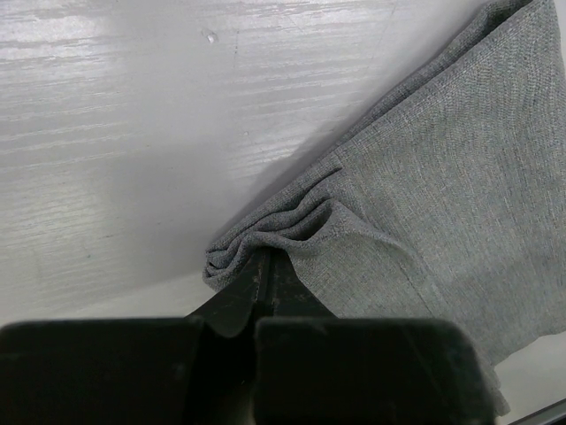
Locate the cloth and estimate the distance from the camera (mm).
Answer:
(416,178), 166 mm

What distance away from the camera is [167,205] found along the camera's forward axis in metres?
0.131

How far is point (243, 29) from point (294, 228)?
0.253 feet

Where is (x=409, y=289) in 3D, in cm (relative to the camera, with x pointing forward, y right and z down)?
(19.9, 7.1, 4.2)

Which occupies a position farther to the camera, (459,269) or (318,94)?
(459,269)

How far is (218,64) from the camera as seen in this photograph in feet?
0.375

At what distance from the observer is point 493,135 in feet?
0.560

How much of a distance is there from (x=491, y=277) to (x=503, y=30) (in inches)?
5.81

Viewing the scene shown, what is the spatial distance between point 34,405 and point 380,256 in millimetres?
165

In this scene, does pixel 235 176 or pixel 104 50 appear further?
pixel 235 176

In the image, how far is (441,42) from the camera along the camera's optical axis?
13.6 centimetres

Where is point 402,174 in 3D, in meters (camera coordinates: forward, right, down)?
(0.163, 0.055, -0.020)

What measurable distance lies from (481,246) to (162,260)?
180 millimetres

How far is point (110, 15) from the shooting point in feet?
0.326

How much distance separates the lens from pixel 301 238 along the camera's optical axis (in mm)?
152

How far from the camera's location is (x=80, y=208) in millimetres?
121

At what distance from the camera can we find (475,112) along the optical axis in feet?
0.522
